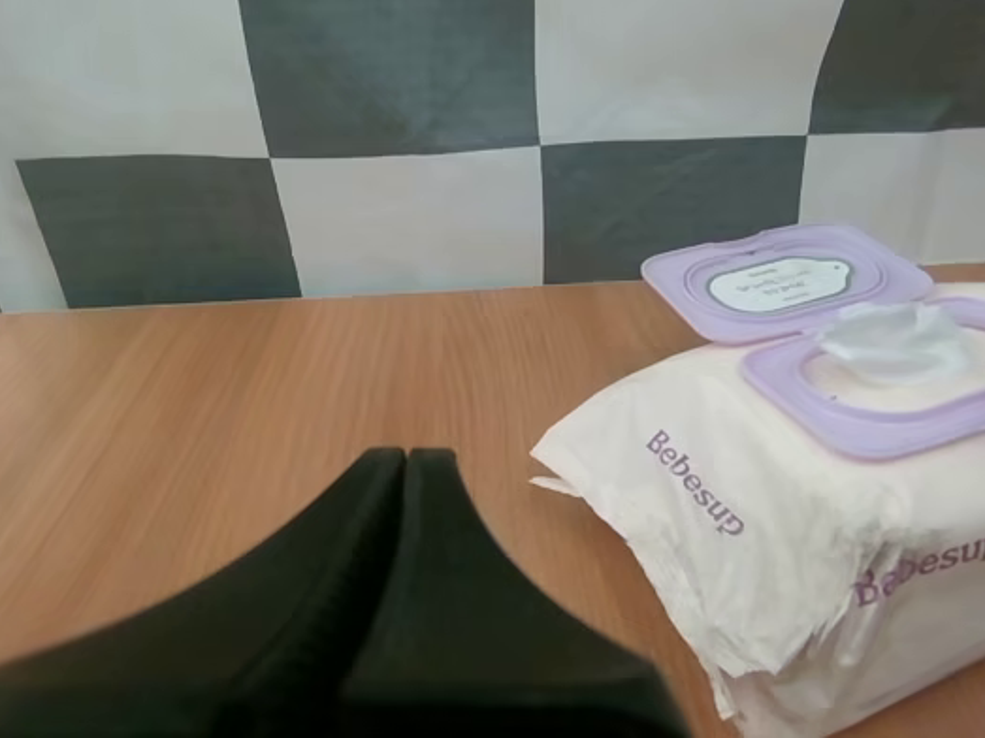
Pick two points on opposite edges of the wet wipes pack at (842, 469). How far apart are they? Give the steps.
Actual span: about 17.9 cm
Opposite edges: (731, 242), (944, 675)
Span in pixels = sqrt((944 - 731)^2 + (675 - 242)^2) = 483 px
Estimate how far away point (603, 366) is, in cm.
37.8
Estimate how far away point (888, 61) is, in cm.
38.5
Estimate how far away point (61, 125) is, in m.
0.41
